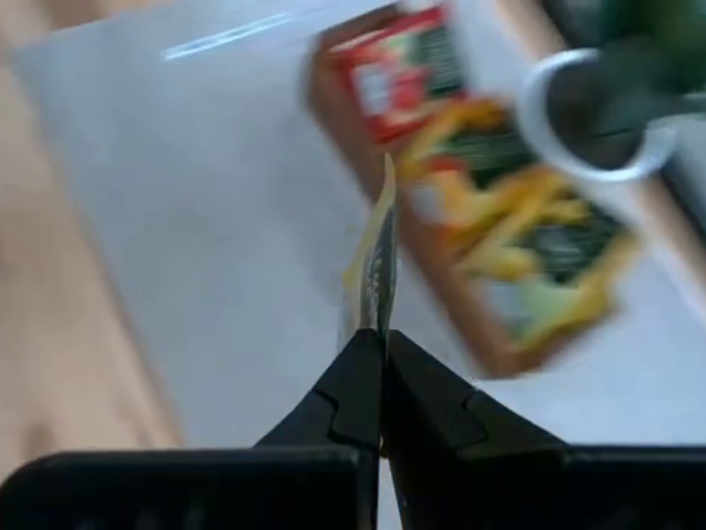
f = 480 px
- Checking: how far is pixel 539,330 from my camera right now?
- Around 272 millimeters.
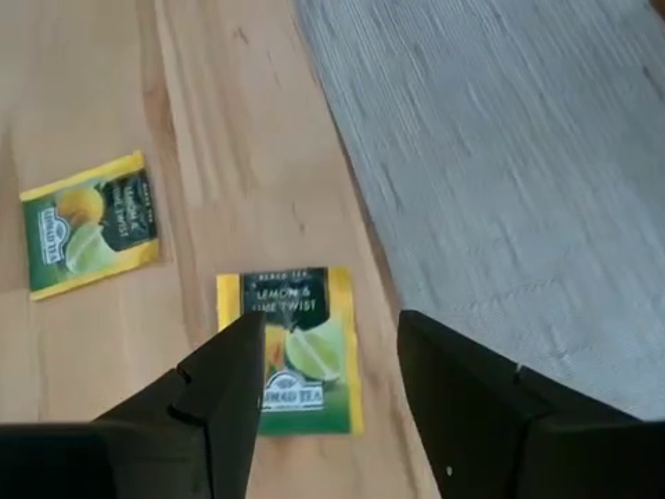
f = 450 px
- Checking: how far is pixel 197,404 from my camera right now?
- Around 60 millimeters.
